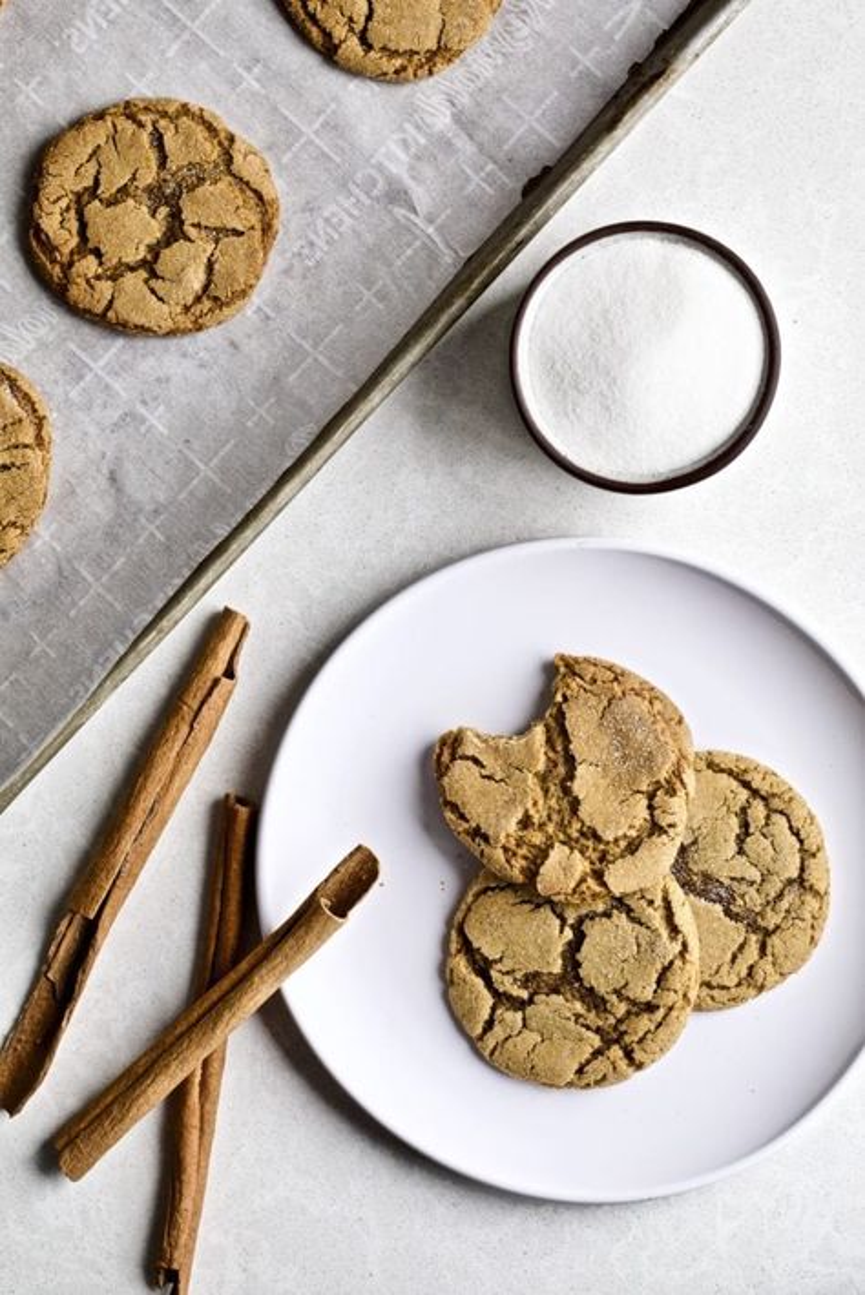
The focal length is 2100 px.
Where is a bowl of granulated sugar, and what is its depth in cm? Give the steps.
Position in the image: (643, 356)
Edge pixels: (577, 476), (712, 239)
Span in the image = √((712 - 577)² + (476 - 239)²) = 273 px
Real span ≈ 7.6 cm
Distance from the camera = focal length · real span / span in the image = 2100 · 7.6 / 273 = 58.5 cm
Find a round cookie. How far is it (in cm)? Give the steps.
Position in the image: (750, 878)
Edge pixels: (745, 756), (756, 994)
Span in the image = √((756 - 745)² + (994 - 756)²) = 238 px
Real span ≈ 7.1 cm
Distance from the camera = focal length · real span / span in the image = 2100 · 7.1 / 238 = 62.6 cm
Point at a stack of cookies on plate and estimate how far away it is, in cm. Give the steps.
Position in the image: (617, 881)
Edge pixels: (555, 1086), (672, 703)
Span in the image = √((672 - 555)² + (1086 - 703)²) = 400 px
Real span ≈ 11.8 cm
Distance from the camera = focal length · real span / span in the image = 2100 · 11.8 / 400 = 62.0 cm
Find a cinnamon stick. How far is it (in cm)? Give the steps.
Position in the image: (216, 1015)
Edge pixels: (62, 1164), (376, 861)
Span in the image = √((376 - 62)² + (1164 - 861)²) = 436 px
Real span ≈ 13.0 cm
Distance from the camera = focal length · real span / span in the image = 2100 · 13.0 / 436 = 62.6 cm
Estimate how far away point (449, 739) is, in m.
0.621
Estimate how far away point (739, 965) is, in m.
0.621
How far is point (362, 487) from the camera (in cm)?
63.1
